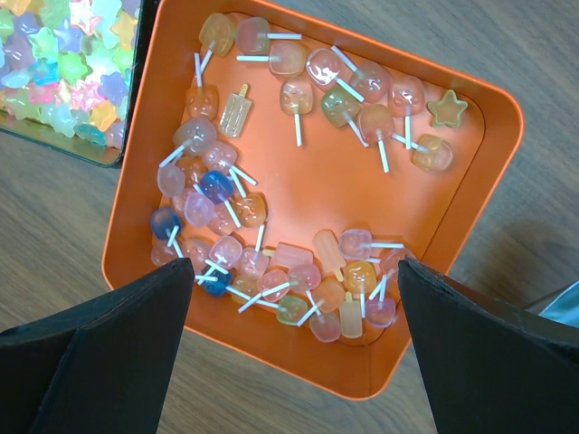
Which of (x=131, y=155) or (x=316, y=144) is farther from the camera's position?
(x=316, y=144)

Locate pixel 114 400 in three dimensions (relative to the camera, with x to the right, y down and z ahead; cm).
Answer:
(-4.4, 4.3, 8.5)

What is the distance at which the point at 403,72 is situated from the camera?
0.676 feet

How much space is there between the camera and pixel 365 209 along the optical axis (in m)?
0.233

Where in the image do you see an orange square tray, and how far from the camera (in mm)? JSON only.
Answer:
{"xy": [452, 227], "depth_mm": 201}

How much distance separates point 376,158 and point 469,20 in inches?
3.58

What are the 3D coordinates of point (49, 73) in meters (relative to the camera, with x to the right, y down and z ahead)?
(-0.166, -0.100, 0.236)

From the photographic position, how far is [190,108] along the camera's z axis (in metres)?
0.227

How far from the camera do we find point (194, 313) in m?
0.228

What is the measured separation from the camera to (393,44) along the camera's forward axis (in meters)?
0.207

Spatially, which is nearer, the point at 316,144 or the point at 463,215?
the point at 463,215

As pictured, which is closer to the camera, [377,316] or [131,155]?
[131,155]

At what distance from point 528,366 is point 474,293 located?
3.5 centimetres

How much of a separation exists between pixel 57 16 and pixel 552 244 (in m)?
0.347

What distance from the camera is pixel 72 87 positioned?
23.6 cm

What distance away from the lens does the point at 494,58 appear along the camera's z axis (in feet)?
0.657

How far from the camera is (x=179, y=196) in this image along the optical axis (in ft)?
0.802

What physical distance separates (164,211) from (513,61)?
0.777 feet
